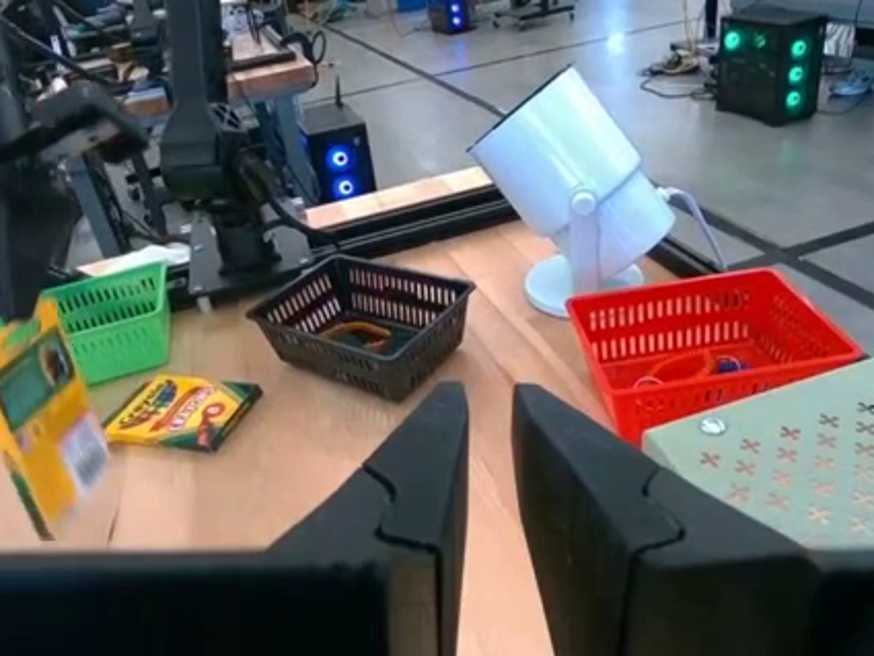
**For a two-finger grasp, how wide is the black basket at pixel (350,290)?
A: 16.4 cm
B: 8.2 cm
C: 4.1 cm**
A

**Camera distance of the black basket at pixel (350,290)?
A: 60.7 cm
B: 106.2 cm**
A

